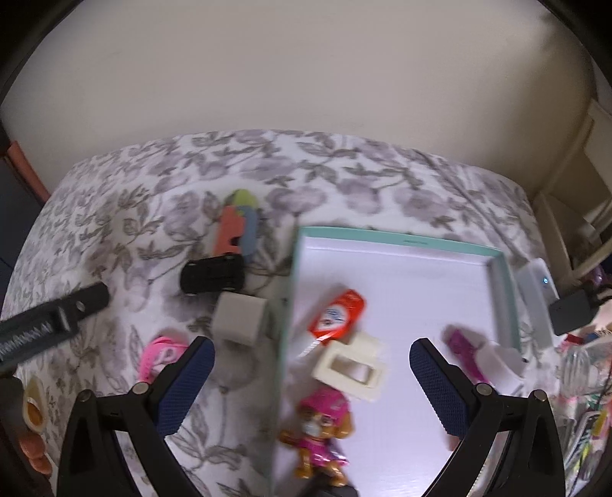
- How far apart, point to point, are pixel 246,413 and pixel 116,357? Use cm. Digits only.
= 17.0
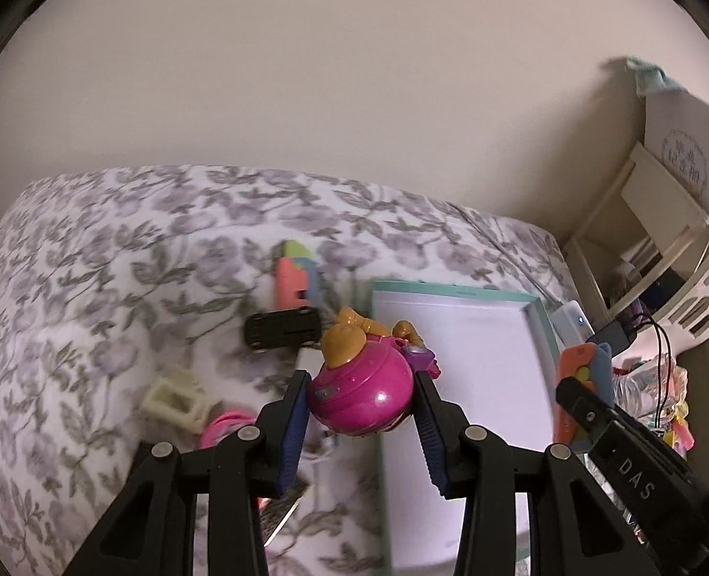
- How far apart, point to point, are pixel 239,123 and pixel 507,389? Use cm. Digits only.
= 52.0
